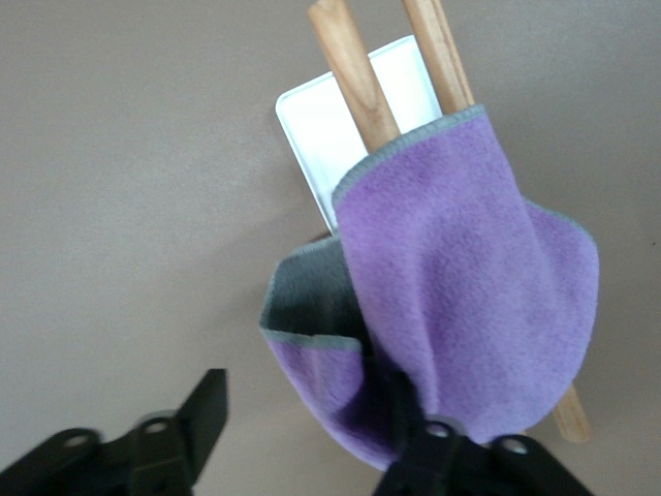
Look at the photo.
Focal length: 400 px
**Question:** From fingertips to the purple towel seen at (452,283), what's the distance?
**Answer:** I'd put it at 7.6 centimeters.

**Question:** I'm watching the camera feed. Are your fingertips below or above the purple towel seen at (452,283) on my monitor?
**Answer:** In the photo, the fingertips are below the purple towel seen at (452,283).

